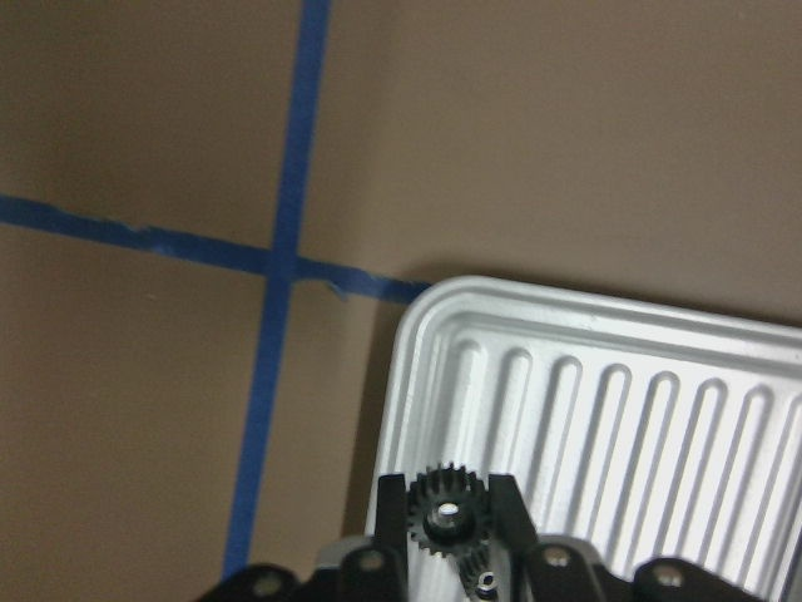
Give me the width of the small dark bearing gear seen at (449, 502), please.
0.019 meters.
In the actual world, the small dark bearing gear seen at (449, 502) is how far from the ridged silver tray seen at (642, 420)?
A. 0.178 meters B. 0.127 meters C. 0.250 meters D. 0.091 meters
B.
closer to camera: the small dark bearing gear seen at (449, 502) or the ridged silver tray?
A. the ridged silver tray B. the small dark bearing gear
B.
